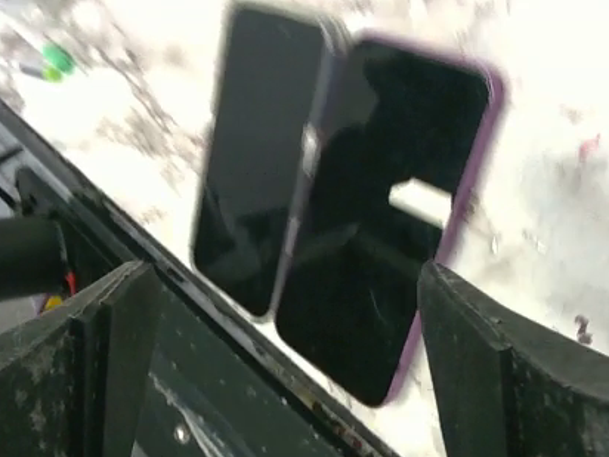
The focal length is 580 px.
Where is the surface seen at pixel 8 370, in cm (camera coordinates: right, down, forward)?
(-4.1, 2.0, 8.2)

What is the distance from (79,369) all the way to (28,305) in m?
0.489

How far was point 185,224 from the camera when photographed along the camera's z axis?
346 millimetres

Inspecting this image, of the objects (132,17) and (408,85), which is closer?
(408,85)

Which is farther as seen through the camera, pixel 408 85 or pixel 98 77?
pixel 98 77

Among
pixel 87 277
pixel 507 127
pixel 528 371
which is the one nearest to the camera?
pixel 528 371

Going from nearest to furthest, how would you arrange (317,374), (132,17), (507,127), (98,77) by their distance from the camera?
1. (507,127)
2. (317,374)
3. (132,17)
4. (98,77)

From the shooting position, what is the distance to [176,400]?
37.1 cm

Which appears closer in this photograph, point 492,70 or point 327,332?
point 492,70

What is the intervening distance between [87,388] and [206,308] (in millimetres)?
242

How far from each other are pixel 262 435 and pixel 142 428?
0.126m

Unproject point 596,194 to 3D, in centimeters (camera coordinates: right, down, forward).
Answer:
(9.2, -1.1, 18.1)

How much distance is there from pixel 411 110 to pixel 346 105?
0.032 metres

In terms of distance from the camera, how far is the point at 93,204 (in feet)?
1.406

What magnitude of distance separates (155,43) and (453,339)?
0.293 meters

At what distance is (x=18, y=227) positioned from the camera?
1.397 feet

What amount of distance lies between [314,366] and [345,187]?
3.33 inches

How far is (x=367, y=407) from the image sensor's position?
0.818 ft

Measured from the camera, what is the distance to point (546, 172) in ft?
0.629

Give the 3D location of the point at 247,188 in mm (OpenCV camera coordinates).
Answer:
(-28, -20, 287)

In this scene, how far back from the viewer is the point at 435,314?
0.134m

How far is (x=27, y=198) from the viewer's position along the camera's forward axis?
500mm

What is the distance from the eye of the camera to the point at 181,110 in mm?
336
